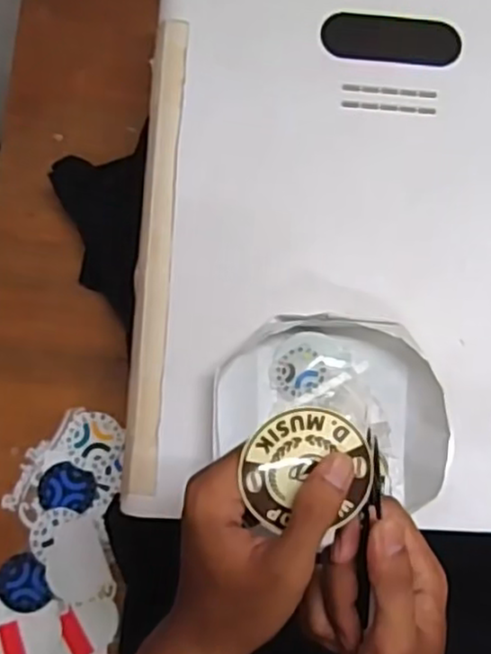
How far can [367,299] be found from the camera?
1.872 feet

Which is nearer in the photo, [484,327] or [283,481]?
[283,481]

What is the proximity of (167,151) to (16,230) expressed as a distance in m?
0.23

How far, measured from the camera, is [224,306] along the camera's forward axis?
22.80 inches

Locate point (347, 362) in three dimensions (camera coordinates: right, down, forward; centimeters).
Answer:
(8.4, 3.0, 55.3)

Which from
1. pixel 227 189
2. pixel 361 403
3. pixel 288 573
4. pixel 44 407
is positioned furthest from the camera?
pixel 44 407

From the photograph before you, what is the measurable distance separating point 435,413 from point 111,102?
1.754ft

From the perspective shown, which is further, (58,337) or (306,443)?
(58,337)

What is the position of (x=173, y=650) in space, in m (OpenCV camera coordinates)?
(-0.036, 0.161, 0.328)

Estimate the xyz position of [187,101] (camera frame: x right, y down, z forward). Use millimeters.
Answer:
(-46, -189, 618)

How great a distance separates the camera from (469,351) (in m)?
0.55

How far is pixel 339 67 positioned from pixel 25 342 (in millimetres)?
415

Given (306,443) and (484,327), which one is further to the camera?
(484,327)

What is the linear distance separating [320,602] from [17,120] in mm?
637

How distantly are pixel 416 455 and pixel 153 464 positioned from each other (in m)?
0.21

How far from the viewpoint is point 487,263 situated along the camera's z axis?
0.57 m

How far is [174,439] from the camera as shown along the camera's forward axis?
55.6cm

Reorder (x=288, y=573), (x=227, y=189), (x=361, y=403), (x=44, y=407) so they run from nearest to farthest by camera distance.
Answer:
(x=288, y=573) → (x=361, y=403) → (x=227, y=189) → (x=44, y=407)

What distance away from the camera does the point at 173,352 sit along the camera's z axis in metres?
0.57

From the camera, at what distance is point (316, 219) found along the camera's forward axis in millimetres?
593

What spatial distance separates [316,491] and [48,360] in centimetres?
49.2

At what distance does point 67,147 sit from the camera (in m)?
0.80

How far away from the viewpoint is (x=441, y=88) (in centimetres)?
60.6
